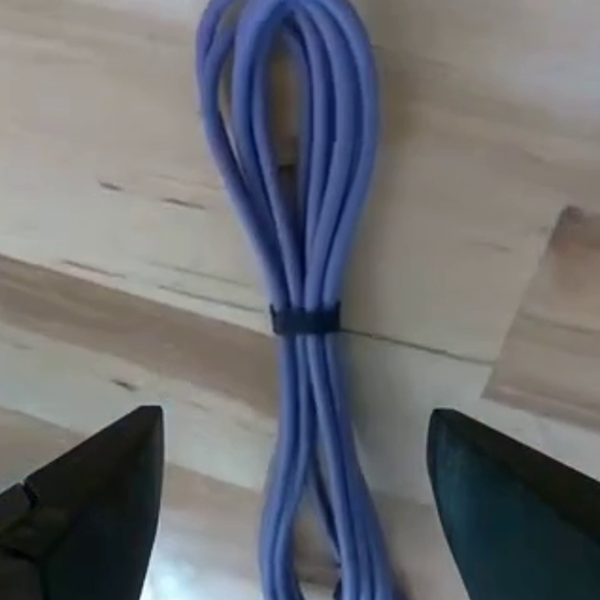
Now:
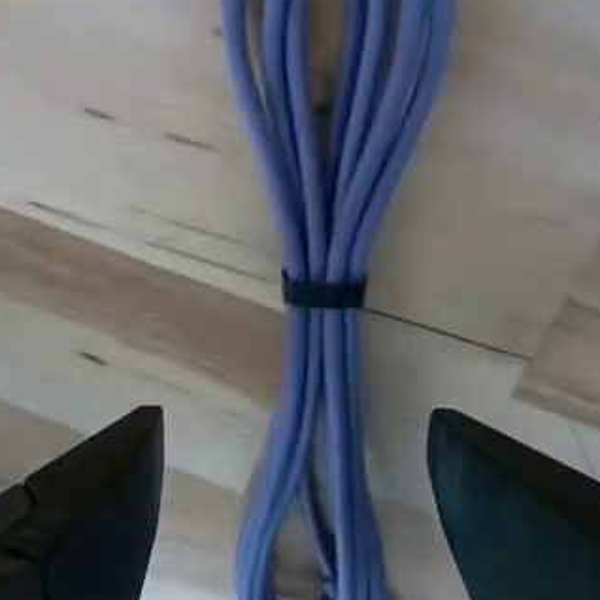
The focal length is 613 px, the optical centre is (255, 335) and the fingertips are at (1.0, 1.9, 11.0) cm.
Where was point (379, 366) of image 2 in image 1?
[362, 377]
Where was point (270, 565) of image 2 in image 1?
[289, 555]
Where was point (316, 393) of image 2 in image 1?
[307, 403]
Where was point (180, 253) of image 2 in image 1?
[189, 294]
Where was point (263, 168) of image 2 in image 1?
[242, 220]
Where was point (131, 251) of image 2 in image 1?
[149, 295]
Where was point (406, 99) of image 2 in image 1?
[354, 152]
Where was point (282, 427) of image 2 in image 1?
[283, 434]
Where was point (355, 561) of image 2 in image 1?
[357, 550]
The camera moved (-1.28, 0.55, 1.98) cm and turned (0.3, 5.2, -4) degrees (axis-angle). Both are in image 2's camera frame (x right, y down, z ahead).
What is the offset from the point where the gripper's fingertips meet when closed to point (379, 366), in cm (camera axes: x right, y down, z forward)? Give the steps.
Same point in image 1: (362, 377)
Lens distortion: small
Corrected for the turn = (362, 377) rotated by (-0.3, -5.2, 4) degrees = (302, 385)
Parallax in x = 302 - 379 = -77 px
Pixels from centre = 302 - 255 = 47 px
Depth = (focal length * move right - pixels from centre * move ahead) / parallax = (613 * (-1.28) - 47 * 1.98) / (-77) = (-784.64 - 93.06) / (-77) = -877.7 / (-77) = 11.4 cm
Right of the camera = (x - centre x) * depth / focal length = (379 - 255) * 11.4 / 613 = 2.3 cm
Down from the camera = (y - centre y) * depth / focal length = (366 - 335) * 11.4 / 613 = 0.6 cm
From the fingertips = (right, down, depth) - fingertips = (2.3, 0.6, 11.4) - (1.0, 1.9, 11.0) = (1.3, -1.3, 0.4) cm
If I closed now, would that point be between the fingertips? maybe
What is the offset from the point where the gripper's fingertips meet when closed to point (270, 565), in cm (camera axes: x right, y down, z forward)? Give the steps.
Same point in image 1: (289, 555)
Lens distortion: small
Corrected for the turn = (289, 555) rotated by (-0.3, -5.2, 4) degrees = (218, 559)
Parallax in x = 218 - 270 = -52 px
Pixels from centre = 218 - 255 = -37 px
Depth = (focal length * move right - pixels from centre * move ahead) / parallax = (613 * (-1.28) - (-37) * 1.98) / (-52) = (-784.64 - (-73.26)) / (-52) = -711.38 / (-52) = 13.7 cm
Right of the camera = (x - centre x) * depth / focal length = (270 - 255) * 13.7 / 613 = 0.3 cm
Down from the camera = (y - centre y) * depth / focal length = (565 - 335) * 13.7 / 613 = 5.1 cm
From the fingertips = (right, down, depth) - fingertips = (0.3, 5.1, 13.7) - (1.0, 1.9, 11.0) = (-0.7, 3.2, 2.7) cm
If I closed now, would that point be between the fingertips? no
